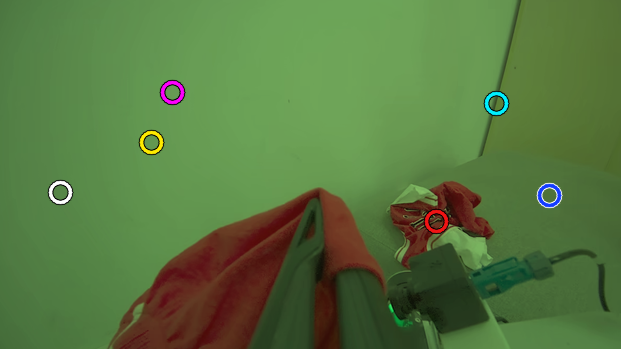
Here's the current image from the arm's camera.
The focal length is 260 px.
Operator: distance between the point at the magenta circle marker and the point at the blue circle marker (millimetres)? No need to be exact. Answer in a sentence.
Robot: They're about 961 millimeters apart.
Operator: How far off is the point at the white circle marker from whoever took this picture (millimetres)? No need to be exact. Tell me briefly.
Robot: Around 475 millimeters.
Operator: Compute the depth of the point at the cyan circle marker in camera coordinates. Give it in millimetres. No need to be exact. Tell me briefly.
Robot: 1540 millimeters.
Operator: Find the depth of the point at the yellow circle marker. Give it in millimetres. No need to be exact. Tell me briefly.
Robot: Depth: 546 millimeters.
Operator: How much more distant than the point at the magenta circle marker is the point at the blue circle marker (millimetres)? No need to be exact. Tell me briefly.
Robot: Roughly 99 millimeters.
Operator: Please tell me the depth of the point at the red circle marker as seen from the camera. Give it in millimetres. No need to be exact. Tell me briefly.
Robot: Roughly 523 millimeters from the viewpoint.
